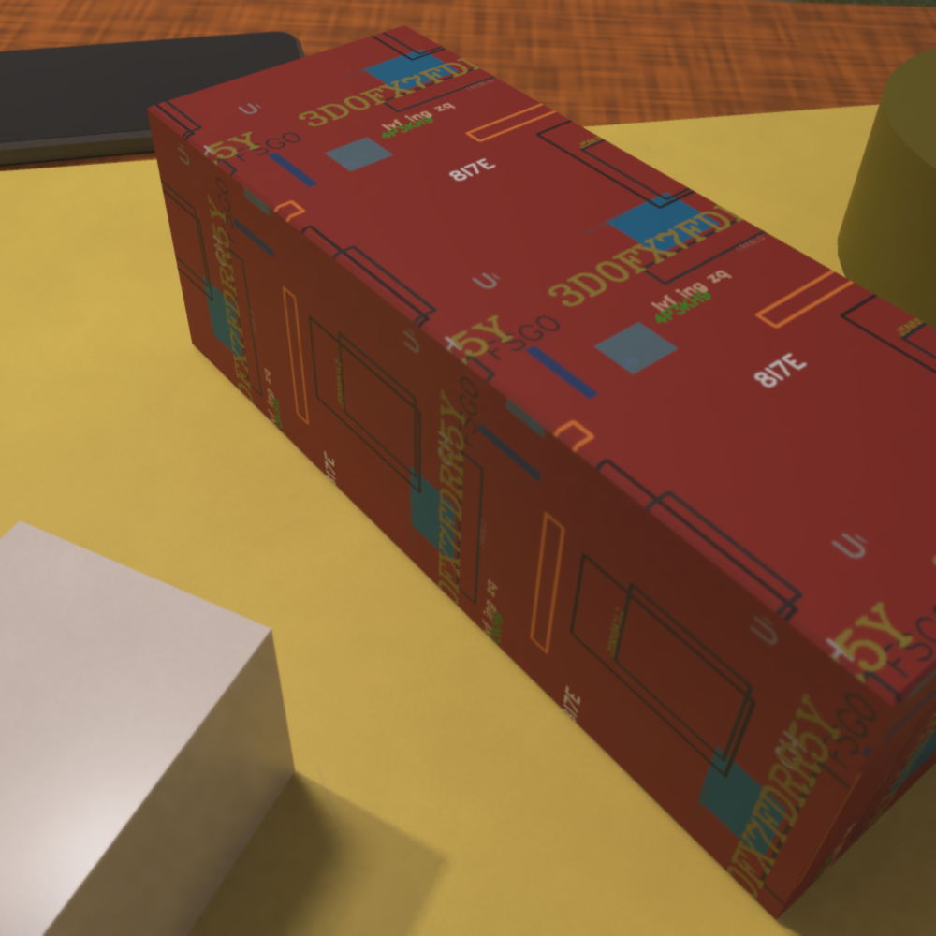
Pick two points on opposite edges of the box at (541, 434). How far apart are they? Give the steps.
True size ≈ 10.0 cm
Edge pixels: (415, 563), (750, 224)
Size in pixels = √((750 − 415)² + (563 − 224)²) = 477 px
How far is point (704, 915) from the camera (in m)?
0.19
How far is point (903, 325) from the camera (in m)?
0.20
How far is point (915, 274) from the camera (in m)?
0.30
